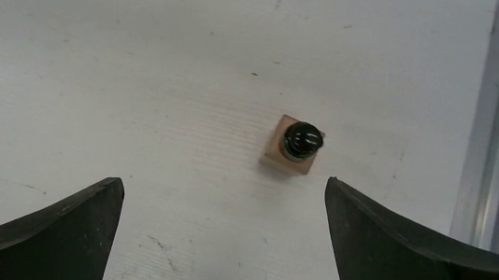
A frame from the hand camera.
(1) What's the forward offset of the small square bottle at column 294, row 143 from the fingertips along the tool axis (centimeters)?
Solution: 5.6 cm
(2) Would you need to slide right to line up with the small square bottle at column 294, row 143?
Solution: yes
